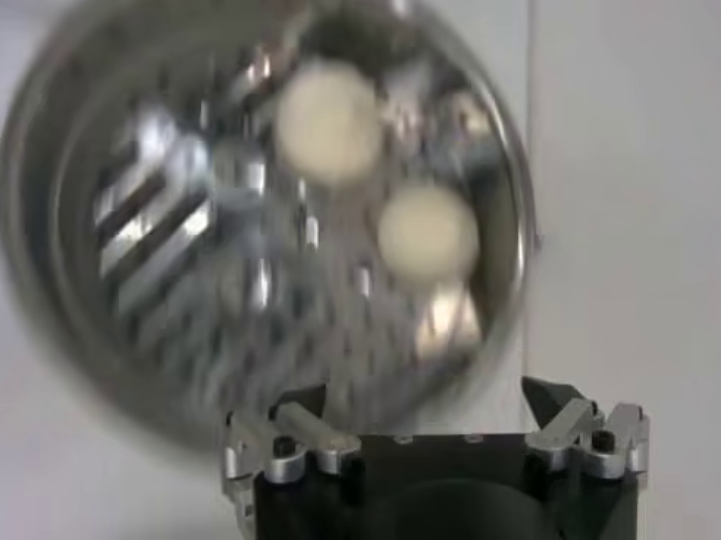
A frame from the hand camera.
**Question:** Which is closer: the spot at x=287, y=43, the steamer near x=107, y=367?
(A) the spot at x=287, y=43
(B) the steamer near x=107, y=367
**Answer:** B

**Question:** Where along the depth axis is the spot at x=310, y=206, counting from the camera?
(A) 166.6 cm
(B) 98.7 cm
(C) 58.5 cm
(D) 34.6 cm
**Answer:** D

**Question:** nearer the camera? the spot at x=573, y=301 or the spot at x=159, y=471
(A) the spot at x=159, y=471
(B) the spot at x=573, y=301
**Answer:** A

